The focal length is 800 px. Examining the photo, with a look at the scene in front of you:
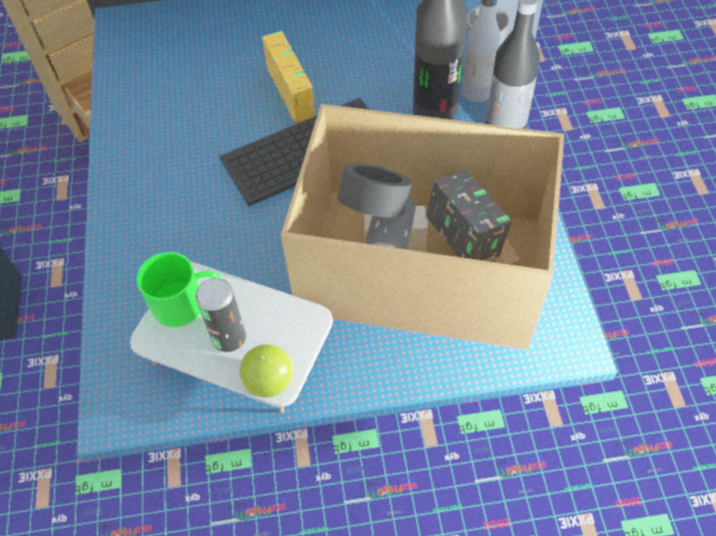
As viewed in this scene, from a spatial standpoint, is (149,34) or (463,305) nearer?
(463,305)

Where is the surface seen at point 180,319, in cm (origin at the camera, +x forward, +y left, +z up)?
(121.3, 27.1, -7.9)

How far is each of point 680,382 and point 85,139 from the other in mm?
2024

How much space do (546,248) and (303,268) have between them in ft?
1.174

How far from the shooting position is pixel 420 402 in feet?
3.999

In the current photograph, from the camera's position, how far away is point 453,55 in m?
1.390

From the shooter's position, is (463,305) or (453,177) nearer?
(463,305)

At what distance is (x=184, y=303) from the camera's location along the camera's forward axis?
3.893 feet

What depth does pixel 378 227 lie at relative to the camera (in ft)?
3.995

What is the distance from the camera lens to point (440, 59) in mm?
1391

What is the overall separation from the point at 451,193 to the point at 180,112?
624mm

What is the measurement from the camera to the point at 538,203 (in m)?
1.353

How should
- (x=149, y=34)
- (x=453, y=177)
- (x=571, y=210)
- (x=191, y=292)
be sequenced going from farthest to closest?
(x=571, y=210), (x=149, y=34), (x=453, y=177), (x=191, y=292)

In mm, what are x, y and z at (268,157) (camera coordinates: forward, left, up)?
(1476, 166, 204)

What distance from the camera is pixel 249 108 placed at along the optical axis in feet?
5.155

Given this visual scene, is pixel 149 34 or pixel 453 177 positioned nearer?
pixel 453 177

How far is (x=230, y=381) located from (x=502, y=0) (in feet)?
6.235

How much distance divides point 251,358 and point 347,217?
388 mm

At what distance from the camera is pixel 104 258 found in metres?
1.384

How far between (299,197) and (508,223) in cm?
32.0

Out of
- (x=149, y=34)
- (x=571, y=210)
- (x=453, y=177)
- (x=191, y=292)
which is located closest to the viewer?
(x=191, y=292)

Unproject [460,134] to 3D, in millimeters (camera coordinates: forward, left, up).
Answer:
(1253, -162, 209)

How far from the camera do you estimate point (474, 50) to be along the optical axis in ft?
4.793
